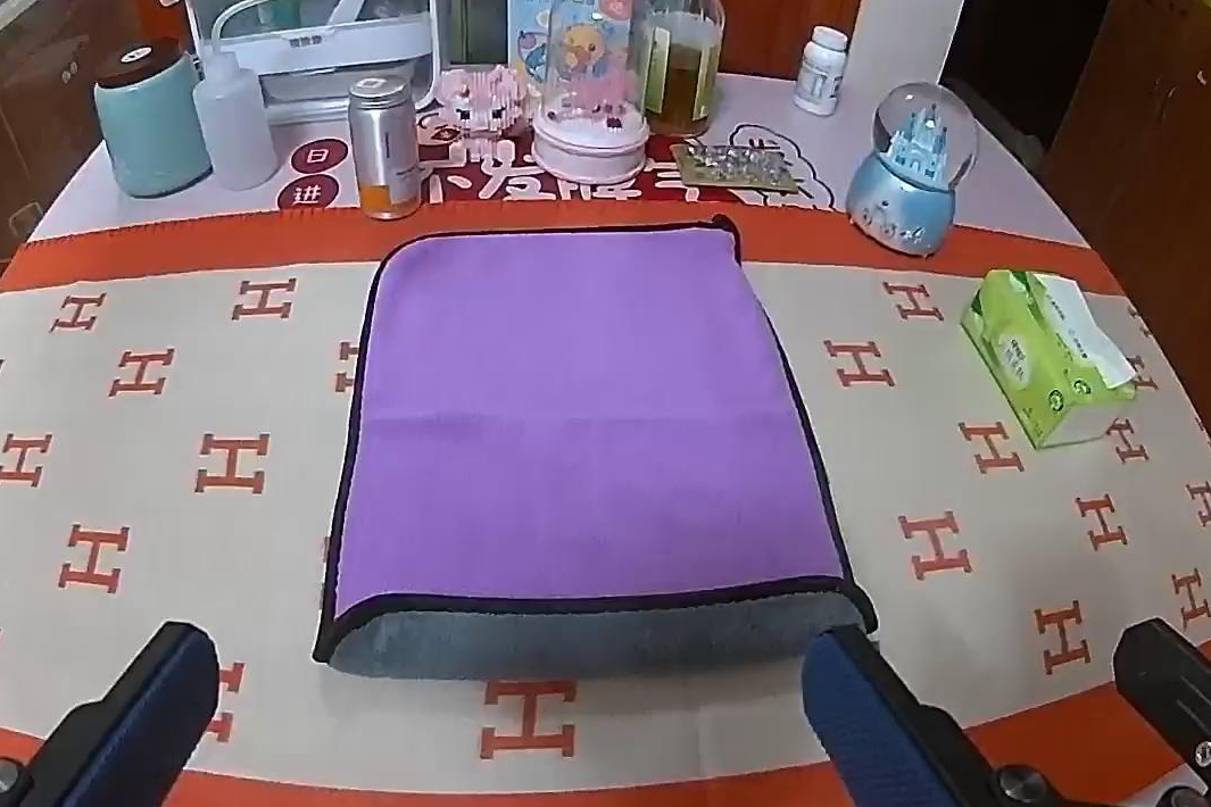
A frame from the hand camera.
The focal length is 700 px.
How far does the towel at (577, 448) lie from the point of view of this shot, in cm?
About 41.7 cm

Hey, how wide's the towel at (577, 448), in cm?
About 29.6 cm

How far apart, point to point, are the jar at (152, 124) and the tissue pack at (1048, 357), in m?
About 0.765 m

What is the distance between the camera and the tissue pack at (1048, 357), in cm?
About 39.6 cm

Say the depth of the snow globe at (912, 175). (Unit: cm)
About 49.5 cm

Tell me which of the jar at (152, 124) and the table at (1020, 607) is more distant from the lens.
The jar

